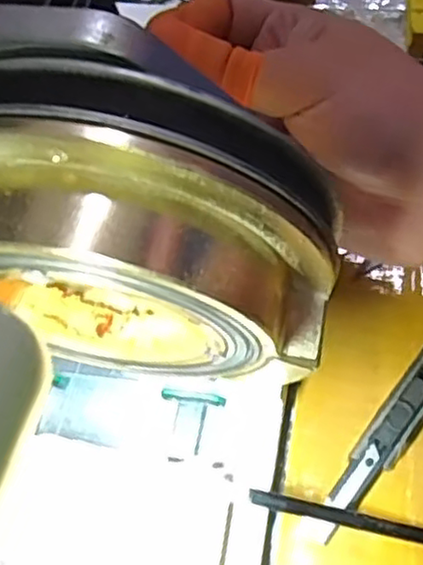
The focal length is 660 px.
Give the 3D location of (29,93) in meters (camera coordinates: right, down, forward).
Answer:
(-0.039, -0.041, 0.143)

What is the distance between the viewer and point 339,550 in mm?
287

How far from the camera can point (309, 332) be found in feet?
0.615

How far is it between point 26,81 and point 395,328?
0.224 meters

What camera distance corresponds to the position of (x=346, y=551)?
0.286m

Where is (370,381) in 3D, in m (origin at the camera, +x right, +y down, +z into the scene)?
(0.074, 0.044, 0.310)

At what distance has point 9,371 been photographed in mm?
96

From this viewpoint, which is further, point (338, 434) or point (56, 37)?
point (338, 434)

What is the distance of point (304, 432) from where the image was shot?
12.00 inches

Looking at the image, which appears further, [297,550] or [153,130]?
[297,550]

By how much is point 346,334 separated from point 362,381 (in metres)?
0.024

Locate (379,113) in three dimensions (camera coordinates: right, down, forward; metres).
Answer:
(0.055, -0.055, 0.205)

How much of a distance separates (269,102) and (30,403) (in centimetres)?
15.3

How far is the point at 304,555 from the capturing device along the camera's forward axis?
291 millimetres

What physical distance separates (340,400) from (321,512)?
0.054m

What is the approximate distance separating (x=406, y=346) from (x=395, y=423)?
1.53 inches

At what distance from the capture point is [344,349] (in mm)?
320

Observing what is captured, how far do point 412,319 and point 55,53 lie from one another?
0.739 feet

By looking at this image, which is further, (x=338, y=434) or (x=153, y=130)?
(x=338, y=434)

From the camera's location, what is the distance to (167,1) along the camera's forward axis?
44.1 centimetres

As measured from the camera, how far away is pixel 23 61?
14.6 cm
